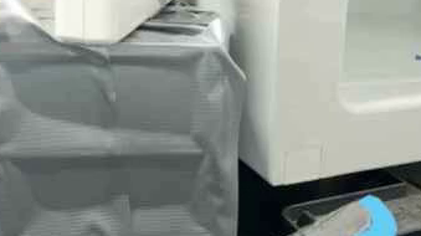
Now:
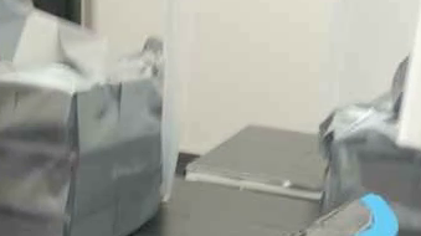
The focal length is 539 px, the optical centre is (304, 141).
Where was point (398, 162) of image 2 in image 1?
[65, 64]
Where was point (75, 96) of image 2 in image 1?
out of view
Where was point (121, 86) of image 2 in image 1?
out of view
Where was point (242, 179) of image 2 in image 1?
hidden
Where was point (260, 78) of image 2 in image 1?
out of view
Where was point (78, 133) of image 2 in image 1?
out of view
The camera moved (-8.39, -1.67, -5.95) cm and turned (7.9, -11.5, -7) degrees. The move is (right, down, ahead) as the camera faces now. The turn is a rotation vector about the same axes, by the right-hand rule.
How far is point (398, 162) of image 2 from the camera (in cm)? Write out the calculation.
Same point in image 1: (65, 64)
Lens distortion: small
Corrected for the turn = (65, 64) rotated by (-7.9, 11.5, 7) degrees = (193, 121)
Disparity in x = 193 - 398 = -205 px
Pixels from centre = 193 - 304 = -111 px
Depth = (focal length × move right - pixels from centre × move ahead) / disparity = (539 × (-8.39) - (-111) × (-5.95)) / (-205) = (-4522.21 - 660.45) / (-205) = -5182.66 / (-205) = 25.3 cm
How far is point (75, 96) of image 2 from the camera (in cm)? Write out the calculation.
Same point in image 1: out of view, so can't triangulate
Depth ≈ 30.2 cm
